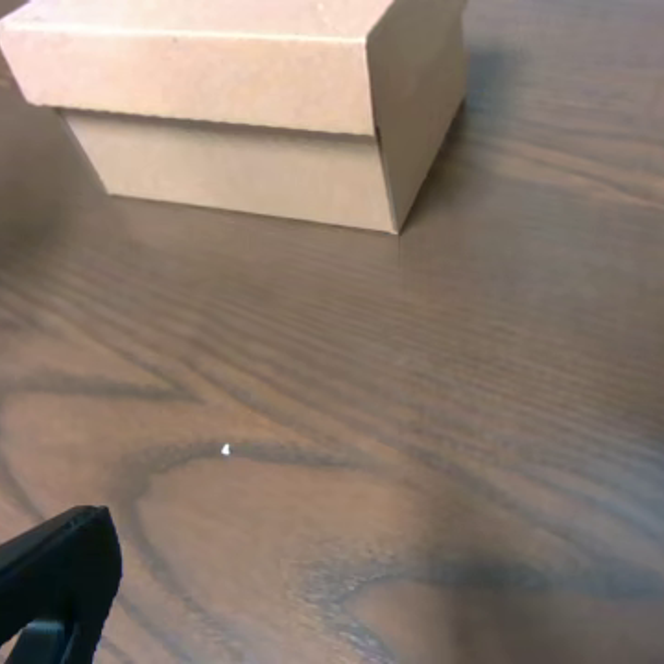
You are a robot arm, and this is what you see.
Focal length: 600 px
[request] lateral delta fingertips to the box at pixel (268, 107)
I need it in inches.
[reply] 2.2 inches to the left.
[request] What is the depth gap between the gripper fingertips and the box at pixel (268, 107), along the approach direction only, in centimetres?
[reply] Roughly 20.4 centimetres.
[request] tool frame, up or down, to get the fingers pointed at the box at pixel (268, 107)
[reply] Up.
